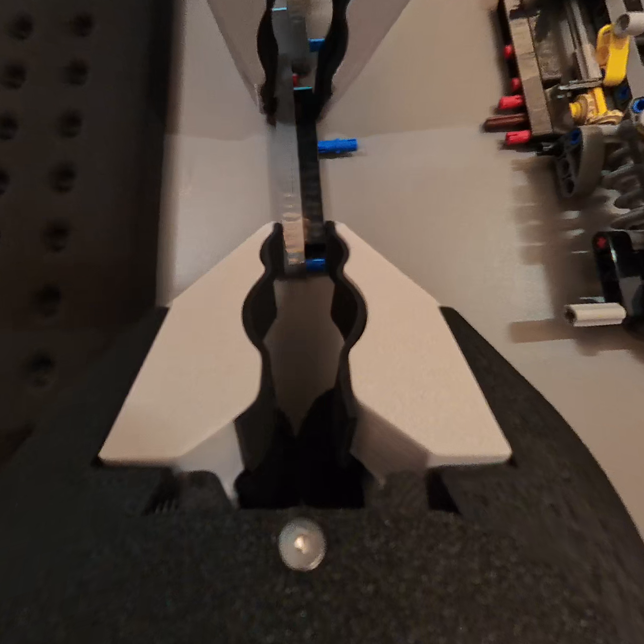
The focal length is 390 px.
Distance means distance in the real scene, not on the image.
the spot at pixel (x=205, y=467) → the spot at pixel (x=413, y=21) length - 192 mm.
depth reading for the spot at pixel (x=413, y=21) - 161 mm.
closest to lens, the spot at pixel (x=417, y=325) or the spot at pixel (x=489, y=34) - The spot at pixel (x=417, y=325).
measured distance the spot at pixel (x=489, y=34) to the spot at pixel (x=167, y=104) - 144 mm.
